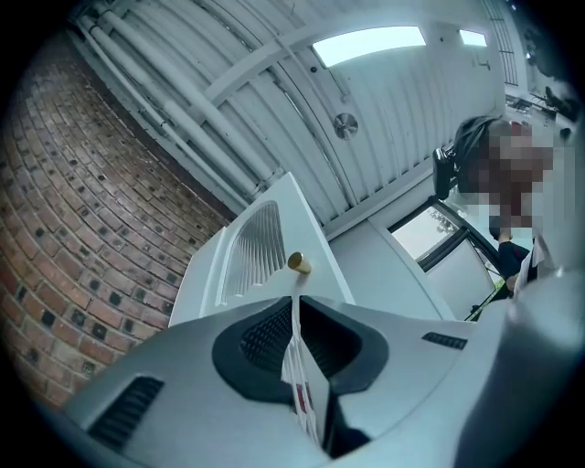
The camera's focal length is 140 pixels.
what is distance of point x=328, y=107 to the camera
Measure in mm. 998 mm
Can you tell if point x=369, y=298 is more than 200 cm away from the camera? no
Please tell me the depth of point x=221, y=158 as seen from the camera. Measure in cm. 82.8 cm
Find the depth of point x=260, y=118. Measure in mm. 996 mm
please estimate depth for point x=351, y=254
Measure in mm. 1520 mm
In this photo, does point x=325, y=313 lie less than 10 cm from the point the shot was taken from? yes
